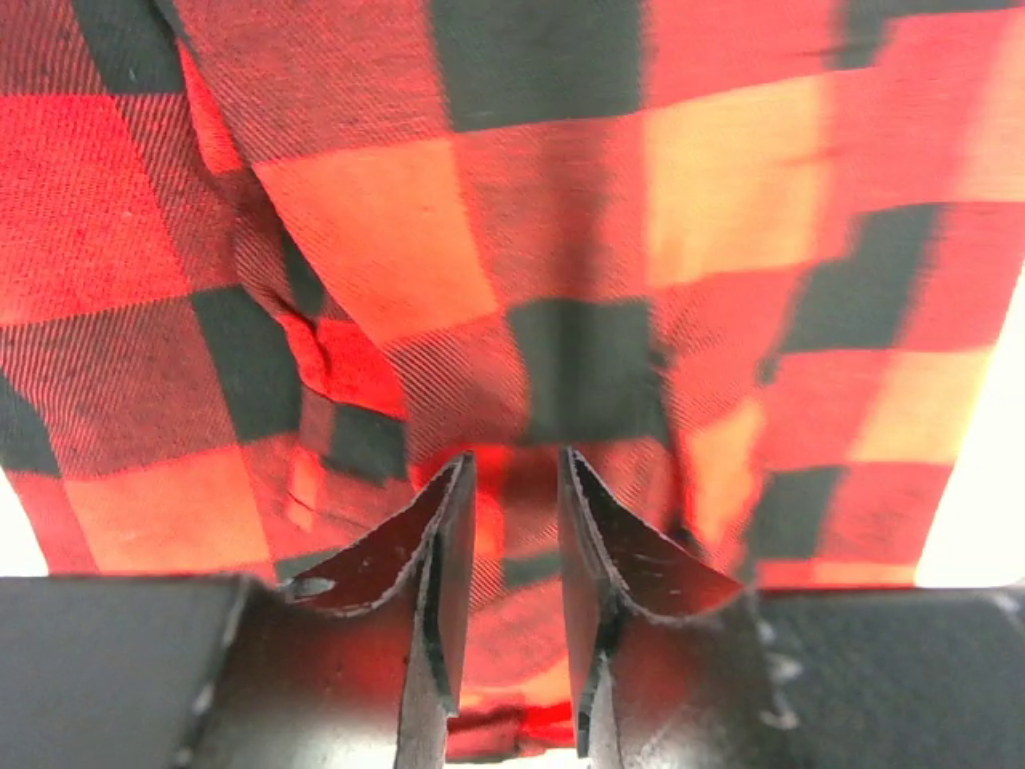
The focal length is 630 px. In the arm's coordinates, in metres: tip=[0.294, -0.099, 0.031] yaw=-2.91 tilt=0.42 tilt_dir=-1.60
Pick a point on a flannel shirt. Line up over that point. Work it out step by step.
Flannel shirt: at (329, 247)
Where the gripper would land: (510, 445)
Offset right in the image ≈ -0.039 m
Offset up in the image ≈ 0.050 m
Image right, in the arm's axes = (cos(yaw), sin(yaw)) = (cos(-2.91), sin(-2.91)) = (-0.973, -0.230)
Image up, in the arm's axes = (-sin(yaw), cos(yaw)) = (0.230, -0.973)
Move = offset right · image right + offset up · image up = -0.039 · (-0.973, -0.230) + 0.050 · (0.230, -0.973) = (0.049, -0.040) m
New position = tip + move = (0.294, -0.099) + (0.049, -0.040) = (0.343, -0.139) m
Length of the move = √(0.049² + (-0.040)²) = 0.063 m
Already lined up (within 0.02 m)? 0.063 ≥ 0.02, so no
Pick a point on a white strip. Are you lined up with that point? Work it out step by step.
White strip: at (23, 559)
Where the gripper would land: (510, 445)
Offset right in the image ≈ -0.122 m
Offset up in the image ≈ -0.022 m
Image right, in the arm's axes = (cos(yaw), sin(yaw)) = (cos(-2.91), sin(-2.91)) = (-0.973, -0.230)
Image up, in the arm's axes = (-sin(yaw), cos(yaw)) = (0.230, -0.973)
Move = offset right · image right + offset up · image up = -0.122 · (-0.973, -0.230) + (-0.022) · (0.230, -0.973) = (0.114, 0.049) m
New position = tip + move = (0.294, -0.099) + (0.114, 0.049) = (0.408, -0.050) m
Length of the move = √(0.114² + 0.049²) = 0.124 m
Lined up (within 0.02 m)? 0.124 ≥ 0.02, so no
